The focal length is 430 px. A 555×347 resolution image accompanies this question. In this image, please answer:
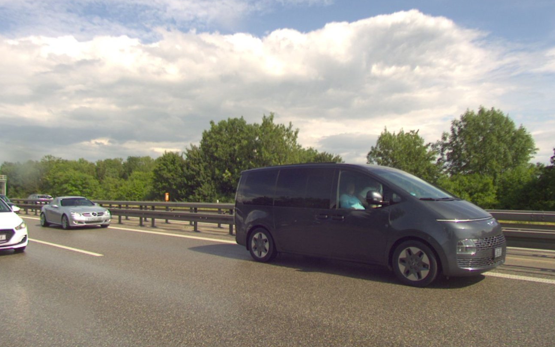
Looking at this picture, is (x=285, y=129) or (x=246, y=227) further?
(x=285, y=129)

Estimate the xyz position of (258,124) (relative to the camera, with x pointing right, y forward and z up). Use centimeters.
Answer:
(-245, 5276, 583)

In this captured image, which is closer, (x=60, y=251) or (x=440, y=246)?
(x=440, y=246)

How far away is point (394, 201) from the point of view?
686 centimetres

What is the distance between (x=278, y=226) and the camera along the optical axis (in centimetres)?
823

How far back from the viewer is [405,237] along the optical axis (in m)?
6.56

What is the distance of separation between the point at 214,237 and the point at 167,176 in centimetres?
5038

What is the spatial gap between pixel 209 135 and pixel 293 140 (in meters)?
13.5

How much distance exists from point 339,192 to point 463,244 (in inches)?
109

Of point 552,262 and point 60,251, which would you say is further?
point 60,251

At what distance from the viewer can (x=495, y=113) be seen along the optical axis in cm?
3652

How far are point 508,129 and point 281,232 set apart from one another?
3405 cm

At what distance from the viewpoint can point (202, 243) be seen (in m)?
11.8

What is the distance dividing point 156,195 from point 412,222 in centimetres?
6000

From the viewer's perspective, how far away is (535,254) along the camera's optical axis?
10125 mm

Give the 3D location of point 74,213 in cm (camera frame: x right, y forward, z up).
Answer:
(-807, 1659, -153)

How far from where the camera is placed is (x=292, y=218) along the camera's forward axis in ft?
26.4

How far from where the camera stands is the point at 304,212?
25.9 ft

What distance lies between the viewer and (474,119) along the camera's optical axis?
36.9 metres

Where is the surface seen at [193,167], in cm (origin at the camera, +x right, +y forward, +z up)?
(-1089, 5471, 79)

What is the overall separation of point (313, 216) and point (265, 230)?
1243 millimetres

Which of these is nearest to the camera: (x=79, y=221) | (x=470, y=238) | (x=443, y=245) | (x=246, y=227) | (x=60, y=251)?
(x=443, y=245)

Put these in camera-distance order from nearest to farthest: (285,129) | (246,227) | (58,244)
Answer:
(246,227), (58,244), (285,129)
